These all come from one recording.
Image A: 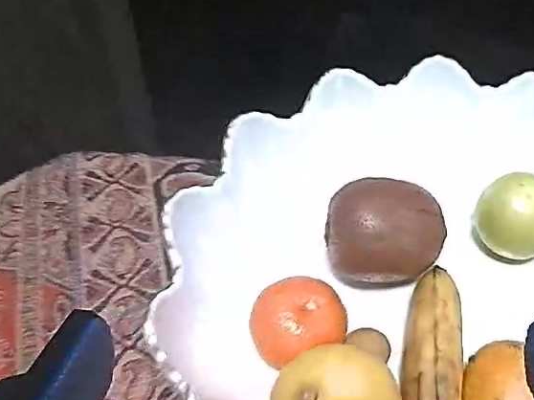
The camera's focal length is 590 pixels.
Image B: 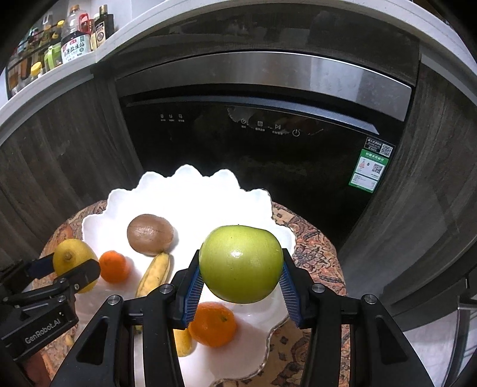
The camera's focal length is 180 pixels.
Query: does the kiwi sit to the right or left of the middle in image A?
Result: Right.
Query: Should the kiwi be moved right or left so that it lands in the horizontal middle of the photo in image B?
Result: Right.
